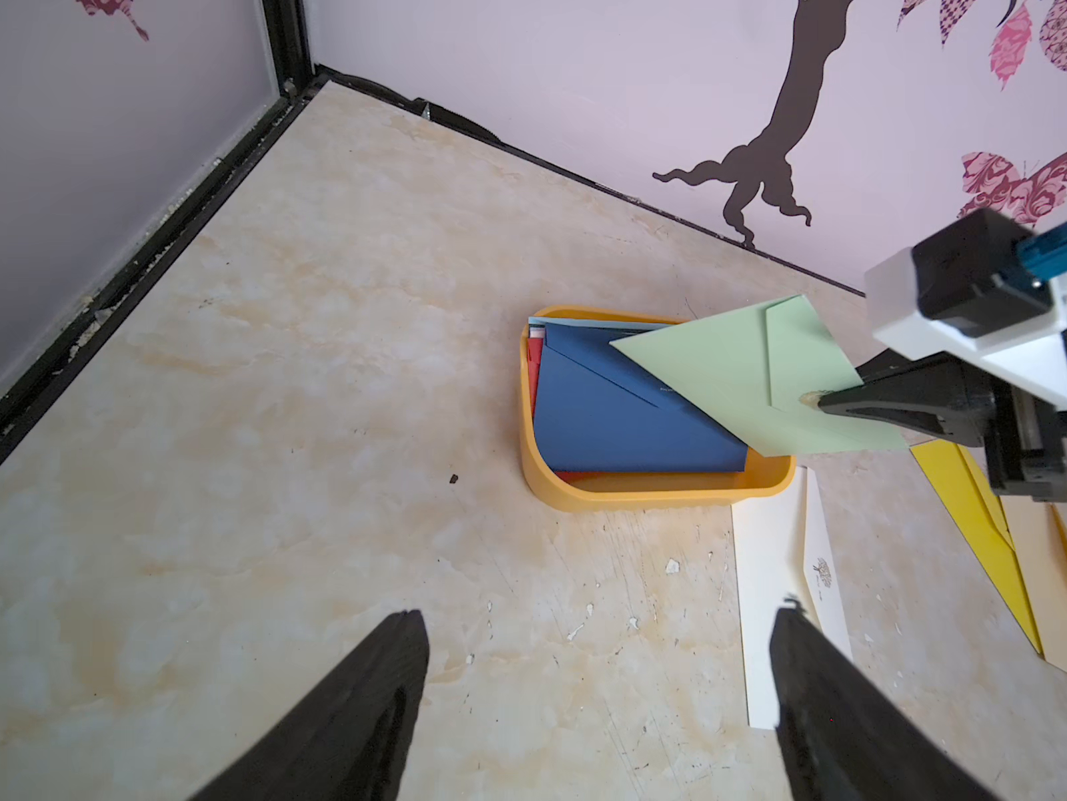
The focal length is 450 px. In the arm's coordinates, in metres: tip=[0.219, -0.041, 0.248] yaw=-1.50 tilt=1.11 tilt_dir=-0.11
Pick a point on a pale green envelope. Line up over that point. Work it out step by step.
Pale green envelope: pixel (741, 360)
Where the gripper would land: (465, 690)
Gap right in the picture ≈ 0.134 m
Gap up in the picture ≈ 0.163 m
Picture right, in the arm's axes = (cos(yaw), sin(yaw)) = (cos(-1.50), sin(-1.50)) = (0.071, -0.997)
Picture up, in the arm's axes = (-sin(yaw), cos(yaw)) = (0.997, 0.071)
Move = gap right * picture right + gap up * picture up = 0.134 * (0.071, -0.997) + 0.163 * (0.997, 0.071) = (0.172, -0.122) m
Goal = tip + move = (0.219, -0.041) + (0.172, -0.122) = (0.391, -0.163) m
Distance to move = sqrt(0.172^2 + (-0.122)^2) = 0.211 m
Lined up already (within 0.02 m)? 0.211 >= 0.02, so no
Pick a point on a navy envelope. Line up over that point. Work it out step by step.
Navy envelope: pixel (612, 421)
Where the gripper would land: (465, 690)
Gap right in the picture ≈ 0.086 m
Gap up in the picture ≈ 0.168 m
Picture right, in the arm's axes = (cos(yaw), sin(yaw)) = (cos(-1.50), sin(-1.50)) = (0.071, -0.997)
Picture up, in the arm's axes = (-sin(yaw), cos(yaw)) = (0.997, 0.071)
Move = gap right * picture right + gap up * picture up = 0.086 * (0.071, -0.997) + 0.168 * (0.997, 0.071) = (0.174, -0.074) m
Goal = tip + move = (0.219, -0.041) + (0.174, -0.074) = (0.393, -0.115) m
Distance to move = sqrt(0.174^2 + (-0.074)^2) = 0.189 m
Lined up already (within 0.02 m)? 0.189 >= 0.02, so no
